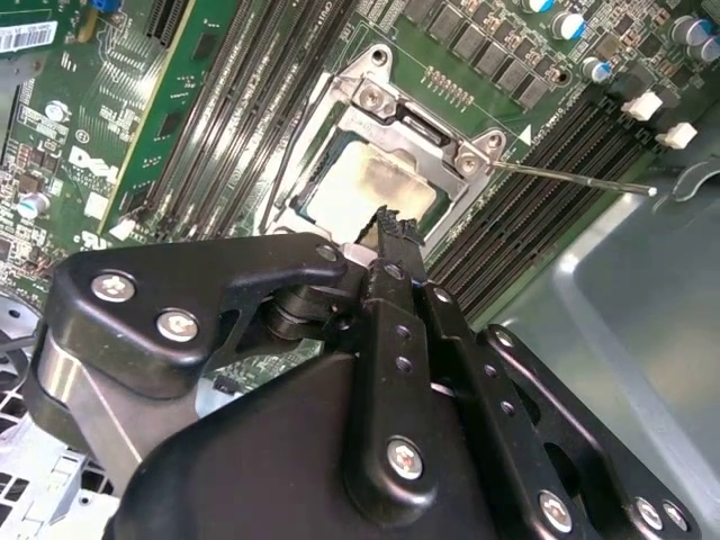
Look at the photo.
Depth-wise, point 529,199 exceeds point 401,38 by 3.3 cm.
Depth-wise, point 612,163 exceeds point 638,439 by 4.1 cm.
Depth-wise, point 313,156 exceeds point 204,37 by 3.8 cm.
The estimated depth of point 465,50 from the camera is 15.4 cm.
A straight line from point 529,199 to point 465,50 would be 6.8 cm long.
